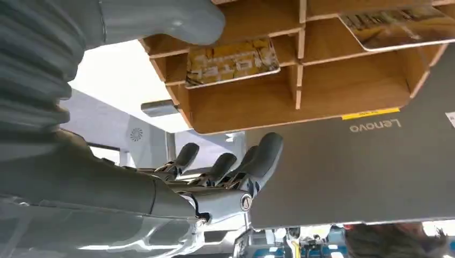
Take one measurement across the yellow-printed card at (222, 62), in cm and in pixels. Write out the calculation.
Real span ≈ 5.4 cm
Opposite edges: (186, 69), (275, 54)
Span in pixels = √((275 − 186)² + (69 − 54)²) = 90 px
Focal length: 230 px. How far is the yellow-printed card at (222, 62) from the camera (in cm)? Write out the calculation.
Depth = focal length × real span ÷ span in pixels = 230 × 5.4 ÷ 90 = 13.8 cm
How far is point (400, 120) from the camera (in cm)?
30.3
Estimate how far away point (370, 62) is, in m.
0.209
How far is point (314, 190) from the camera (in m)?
0.289
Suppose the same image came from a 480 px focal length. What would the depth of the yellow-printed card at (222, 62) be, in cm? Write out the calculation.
Depth = focal length × real span ÷ span in pixels = 480 × 5.4 ÷ 90 = 28.8 cm
